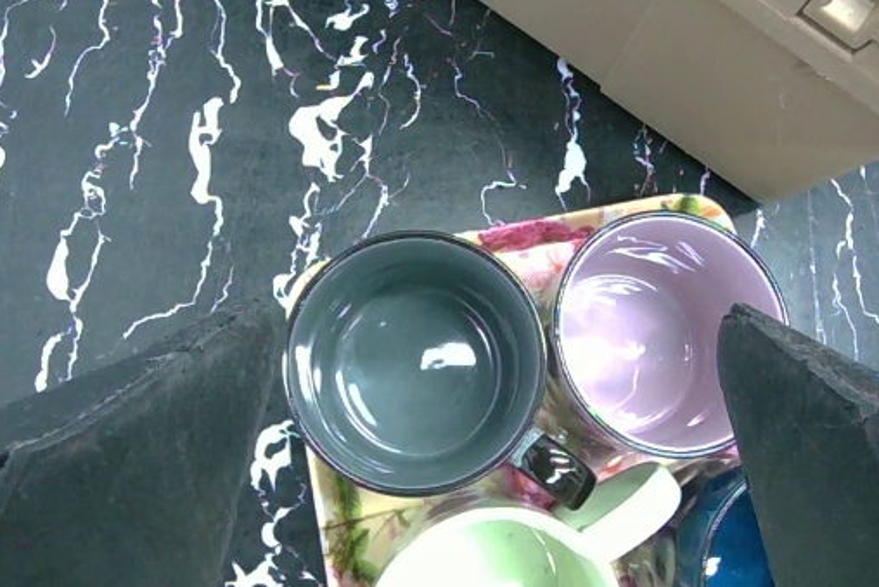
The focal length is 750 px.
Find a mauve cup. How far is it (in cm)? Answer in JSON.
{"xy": [658, 274], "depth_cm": 31.4}
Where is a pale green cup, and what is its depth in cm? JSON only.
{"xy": [500, 565], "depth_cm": 27.2}
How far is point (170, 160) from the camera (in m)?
0.350
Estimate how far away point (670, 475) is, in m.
0.289
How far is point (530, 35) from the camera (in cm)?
37.6
